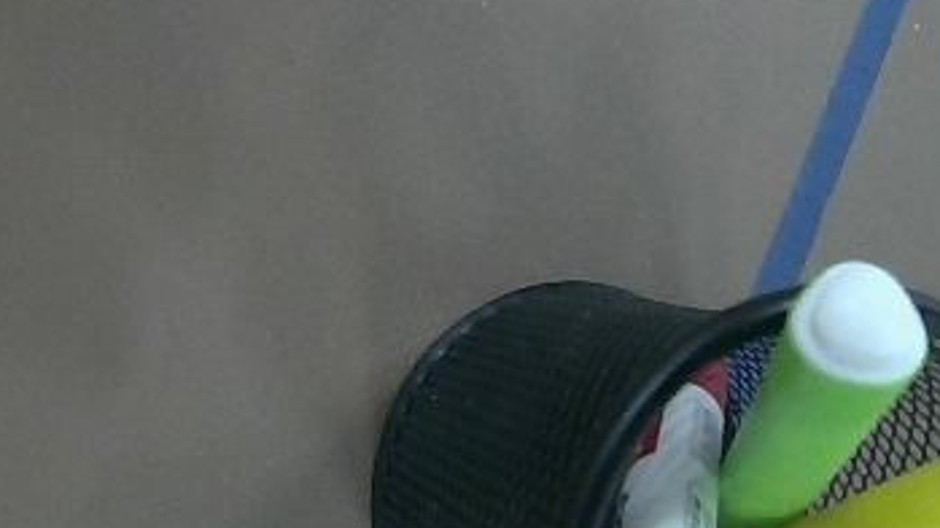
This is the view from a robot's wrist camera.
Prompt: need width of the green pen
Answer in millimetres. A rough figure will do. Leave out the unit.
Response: 15

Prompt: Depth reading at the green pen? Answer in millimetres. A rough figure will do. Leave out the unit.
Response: 149

